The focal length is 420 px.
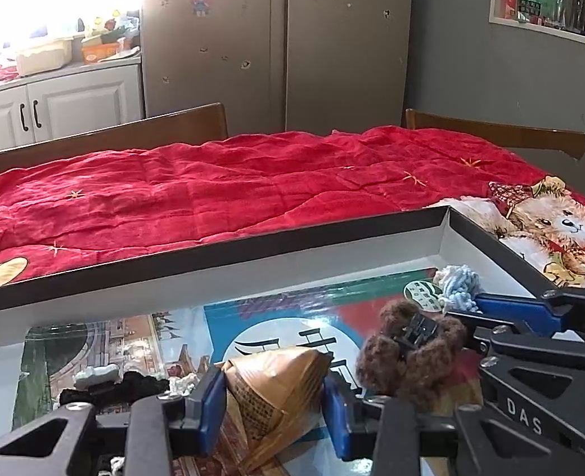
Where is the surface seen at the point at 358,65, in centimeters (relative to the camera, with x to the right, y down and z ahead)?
(23.0, -59.6, 135.0)

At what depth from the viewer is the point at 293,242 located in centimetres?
25.2

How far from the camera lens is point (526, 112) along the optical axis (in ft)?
3.378

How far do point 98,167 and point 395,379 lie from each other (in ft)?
1.255

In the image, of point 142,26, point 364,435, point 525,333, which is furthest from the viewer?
point 142,26

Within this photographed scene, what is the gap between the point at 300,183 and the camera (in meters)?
0.404

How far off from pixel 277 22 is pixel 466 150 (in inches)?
35.88

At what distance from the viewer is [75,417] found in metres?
0.079

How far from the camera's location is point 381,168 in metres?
0.442

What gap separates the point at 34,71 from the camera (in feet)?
4.482

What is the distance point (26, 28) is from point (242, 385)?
213.5 cm

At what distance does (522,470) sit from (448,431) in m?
0.027

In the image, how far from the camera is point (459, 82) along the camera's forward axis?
1259mm

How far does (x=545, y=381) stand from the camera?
0.115 metres

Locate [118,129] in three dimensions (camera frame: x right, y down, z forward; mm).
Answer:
(-278, -181, 623)

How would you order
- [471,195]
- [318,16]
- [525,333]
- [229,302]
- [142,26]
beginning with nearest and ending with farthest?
[525,333] → [229,302] → [471,195] → [142,26] → [318,16]

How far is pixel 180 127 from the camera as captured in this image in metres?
0.629

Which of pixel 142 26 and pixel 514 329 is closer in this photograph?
pixel 514 329

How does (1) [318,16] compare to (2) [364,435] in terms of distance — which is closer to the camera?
(2) [364,435]

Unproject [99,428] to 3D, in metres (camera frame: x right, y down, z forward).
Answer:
(-0.045, 0.044, 0.083)

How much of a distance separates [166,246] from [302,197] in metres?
0.138

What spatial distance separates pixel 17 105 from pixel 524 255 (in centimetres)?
169.1

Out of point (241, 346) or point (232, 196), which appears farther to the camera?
point (232, 196)
